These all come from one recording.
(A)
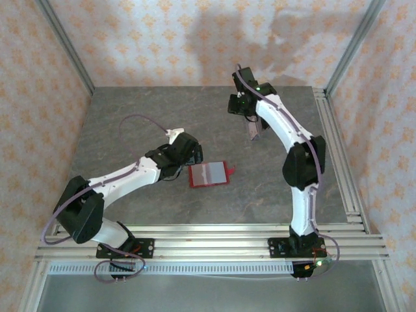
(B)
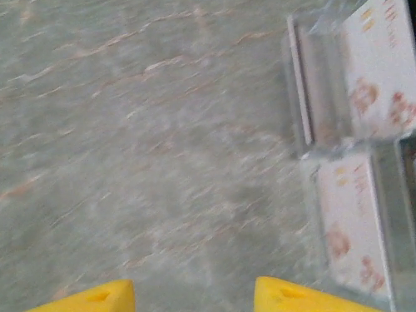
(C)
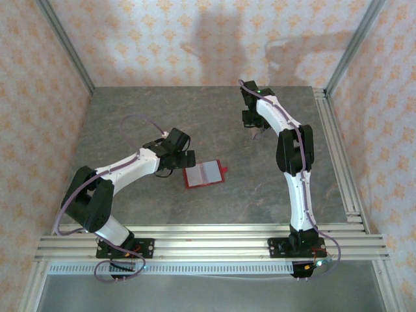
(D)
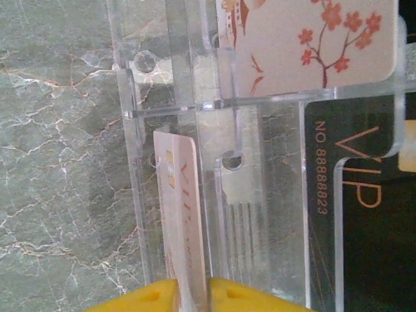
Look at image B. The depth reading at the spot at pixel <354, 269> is 21.4 centimeters.
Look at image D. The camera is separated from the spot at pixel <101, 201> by 12.7 centimeters.
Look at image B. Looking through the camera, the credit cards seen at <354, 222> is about 21.0 centimeters away.
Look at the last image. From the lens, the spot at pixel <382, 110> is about 7.1 centimeters away.
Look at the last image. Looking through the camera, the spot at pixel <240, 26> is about 9.3 centimeters away.
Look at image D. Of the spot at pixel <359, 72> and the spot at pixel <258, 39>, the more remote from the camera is the spot at pixel <258, 39>.
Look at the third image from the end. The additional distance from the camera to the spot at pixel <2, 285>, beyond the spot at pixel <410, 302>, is 3.9 centimeters.
